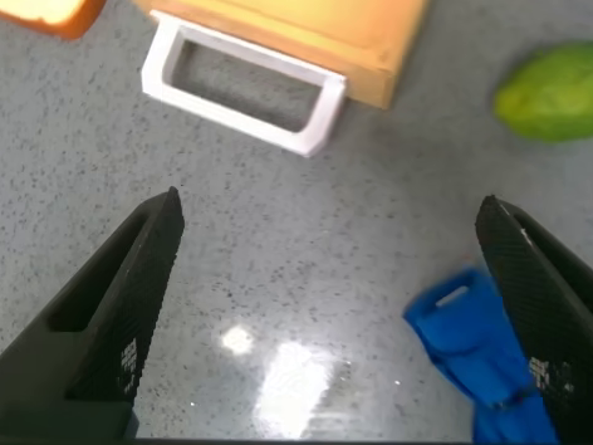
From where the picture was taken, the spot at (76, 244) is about 351mm away.
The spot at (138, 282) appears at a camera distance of 95mm.
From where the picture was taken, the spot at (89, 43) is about 356mm away.
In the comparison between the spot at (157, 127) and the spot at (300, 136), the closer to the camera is the spot at (300, 136).
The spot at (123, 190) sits 347mm from the camera.
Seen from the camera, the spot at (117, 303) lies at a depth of 84mm.
